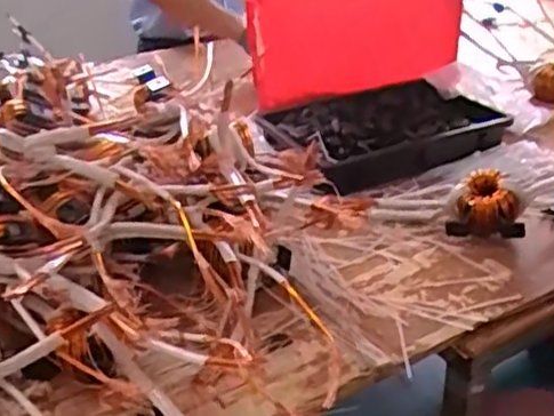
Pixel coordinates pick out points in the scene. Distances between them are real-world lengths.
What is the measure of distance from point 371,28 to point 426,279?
27.64 inches

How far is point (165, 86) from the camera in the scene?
1001mm

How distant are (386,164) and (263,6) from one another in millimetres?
432

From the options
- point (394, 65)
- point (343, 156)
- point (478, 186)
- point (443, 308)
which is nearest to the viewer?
point (443, 308)

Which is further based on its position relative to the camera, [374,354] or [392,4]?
[392,4]

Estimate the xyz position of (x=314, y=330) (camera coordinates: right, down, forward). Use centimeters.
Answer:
(4.3, 13.8, 81.1)

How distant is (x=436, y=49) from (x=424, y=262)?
72.2cm

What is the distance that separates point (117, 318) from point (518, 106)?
2.789 feet

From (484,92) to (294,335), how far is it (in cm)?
67.5

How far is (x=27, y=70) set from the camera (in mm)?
1470

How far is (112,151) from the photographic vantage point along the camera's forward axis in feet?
2.86

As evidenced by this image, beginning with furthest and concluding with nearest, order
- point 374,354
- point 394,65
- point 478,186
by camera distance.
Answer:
1. point 394,65
2. point 478,186
3. point 374,354

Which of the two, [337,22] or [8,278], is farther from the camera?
[337,22]

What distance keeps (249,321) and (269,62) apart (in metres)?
0.74

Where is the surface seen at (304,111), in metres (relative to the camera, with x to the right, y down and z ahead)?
(0.047, -0.166, 1.241)

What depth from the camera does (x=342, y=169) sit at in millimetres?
1040

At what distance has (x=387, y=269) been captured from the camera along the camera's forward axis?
93.3 centimetres

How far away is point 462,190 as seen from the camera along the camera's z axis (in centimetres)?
100.2

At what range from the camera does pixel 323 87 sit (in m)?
1.57

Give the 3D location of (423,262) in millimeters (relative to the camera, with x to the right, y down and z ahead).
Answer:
(194, 72, 952)

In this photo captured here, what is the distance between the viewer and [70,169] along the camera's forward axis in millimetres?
872

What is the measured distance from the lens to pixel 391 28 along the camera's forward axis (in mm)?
1464

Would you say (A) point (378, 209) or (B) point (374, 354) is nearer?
(B) point (374, 354)
